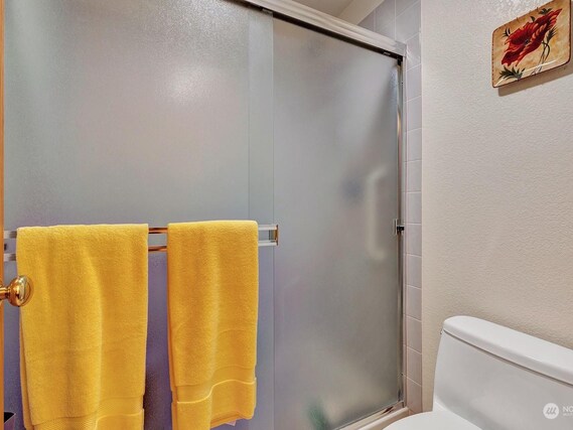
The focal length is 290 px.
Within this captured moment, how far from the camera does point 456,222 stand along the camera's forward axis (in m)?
1.14

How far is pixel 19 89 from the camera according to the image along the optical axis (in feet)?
2.47

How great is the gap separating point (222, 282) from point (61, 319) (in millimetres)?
381

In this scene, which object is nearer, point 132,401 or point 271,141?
point 132,401

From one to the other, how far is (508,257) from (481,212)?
18 centimetres

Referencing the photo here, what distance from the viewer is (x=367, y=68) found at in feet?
4.25

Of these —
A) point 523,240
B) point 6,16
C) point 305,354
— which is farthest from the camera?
point 305,354

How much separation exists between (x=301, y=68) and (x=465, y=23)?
2.18 feet

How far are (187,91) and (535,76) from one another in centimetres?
112

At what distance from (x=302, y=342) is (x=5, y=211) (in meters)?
1.00

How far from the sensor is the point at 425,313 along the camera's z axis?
1.28 metres

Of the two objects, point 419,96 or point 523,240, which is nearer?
point 523,240

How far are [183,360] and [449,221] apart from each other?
109cm

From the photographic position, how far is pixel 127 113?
862mm

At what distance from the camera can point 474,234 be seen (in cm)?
108

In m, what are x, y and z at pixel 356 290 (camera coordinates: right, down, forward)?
(0.32, 0.34, 1.29)

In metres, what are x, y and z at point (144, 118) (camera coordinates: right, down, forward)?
(-0.42, -0.29, 0.88)

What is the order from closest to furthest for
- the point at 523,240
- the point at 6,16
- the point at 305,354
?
the point at 6,16 < the point at 523,240 < the point at 305,354

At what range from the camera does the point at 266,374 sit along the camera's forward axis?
1049 mm

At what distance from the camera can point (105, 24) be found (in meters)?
0.84

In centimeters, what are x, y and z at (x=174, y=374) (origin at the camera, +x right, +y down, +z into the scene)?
(-30, 44, 81)

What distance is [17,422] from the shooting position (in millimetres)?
774
